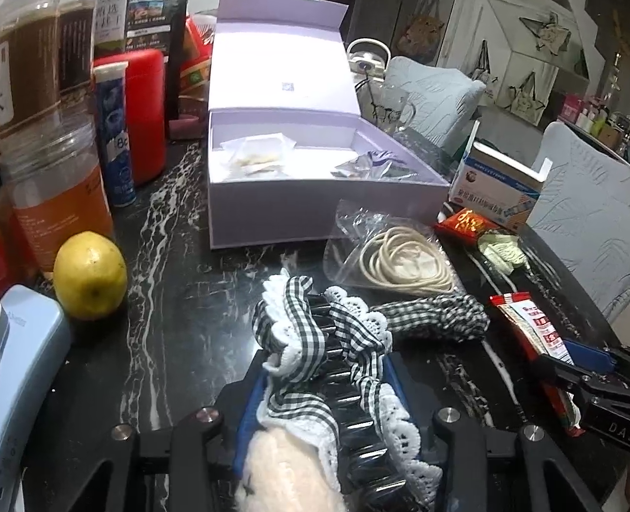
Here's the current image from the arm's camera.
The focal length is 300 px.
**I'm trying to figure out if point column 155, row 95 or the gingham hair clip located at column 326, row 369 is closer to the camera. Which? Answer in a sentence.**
Comparing how far point column 155, row 95 and the gingham hair clip located at column 326, row 369 are from the camera, the nearer is the gingham hair clip located at column 326, row 369.

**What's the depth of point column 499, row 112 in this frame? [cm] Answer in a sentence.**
Along the camera's viewing axis, point column 499, row 112 is 188.9cm out.

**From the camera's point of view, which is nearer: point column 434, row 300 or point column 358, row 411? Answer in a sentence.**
Depth-wise, of point column 434, row 300 and point column 358, row 411, the nearer is point column 358, row 411.

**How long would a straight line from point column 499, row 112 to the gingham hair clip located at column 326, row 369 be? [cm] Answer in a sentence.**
The gingham hair clip located at column 326, row 369 lies at a distance from point column 499, row 112 of about 264.4cm.

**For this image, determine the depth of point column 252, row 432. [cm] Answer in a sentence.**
In camera coordinates, point column 252, row 432 has a depth of 7.2cm.

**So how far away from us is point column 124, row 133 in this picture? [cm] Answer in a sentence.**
Point column 124, row 133 is at a depth of 21.9cm.

